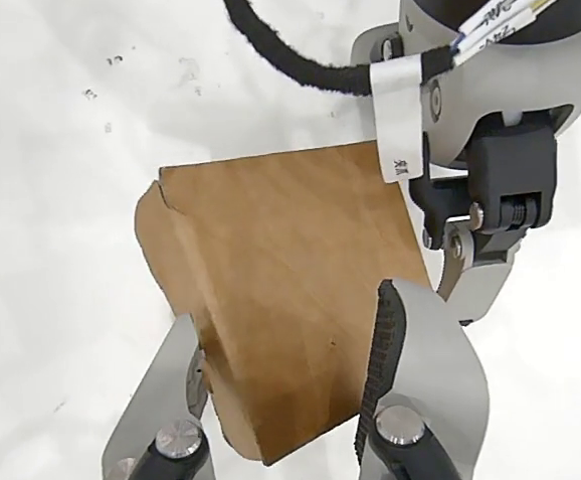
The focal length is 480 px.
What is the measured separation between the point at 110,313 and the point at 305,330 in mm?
131

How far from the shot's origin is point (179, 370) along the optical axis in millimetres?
106

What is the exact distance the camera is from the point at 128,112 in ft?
0.792

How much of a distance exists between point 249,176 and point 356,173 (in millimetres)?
31

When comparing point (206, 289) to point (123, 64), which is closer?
point (206, 289)

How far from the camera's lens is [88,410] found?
208 millimetres

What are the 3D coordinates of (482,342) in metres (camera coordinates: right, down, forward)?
(0.098, 0.055, 0.246)

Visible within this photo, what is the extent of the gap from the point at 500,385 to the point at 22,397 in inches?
9.06

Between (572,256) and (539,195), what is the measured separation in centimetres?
15.0

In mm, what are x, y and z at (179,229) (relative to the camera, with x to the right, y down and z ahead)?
(-27, -1, 113)

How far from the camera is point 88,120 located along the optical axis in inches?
9.36

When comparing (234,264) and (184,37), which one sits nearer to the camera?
(234,264)

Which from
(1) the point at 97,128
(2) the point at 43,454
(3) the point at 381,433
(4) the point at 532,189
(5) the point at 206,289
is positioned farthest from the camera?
(1) the point at 97,128

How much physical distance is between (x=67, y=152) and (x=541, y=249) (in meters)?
0.246

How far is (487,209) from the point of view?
0.145m

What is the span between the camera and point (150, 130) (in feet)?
0.792

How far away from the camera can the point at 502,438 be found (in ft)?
0.774

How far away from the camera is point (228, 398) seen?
116 mm

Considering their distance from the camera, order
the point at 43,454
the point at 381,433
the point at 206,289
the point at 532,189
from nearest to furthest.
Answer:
the point at 381,433, the point at 206,289, the point at 532,189, the point at 43,454

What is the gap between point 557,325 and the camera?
255 mm

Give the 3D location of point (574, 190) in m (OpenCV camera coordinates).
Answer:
(0.159, -0.028, 0.274)

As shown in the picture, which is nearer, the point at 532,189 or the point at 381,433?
the point at 381,433

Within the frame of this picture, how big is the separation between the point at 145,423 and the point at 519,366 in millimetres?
215
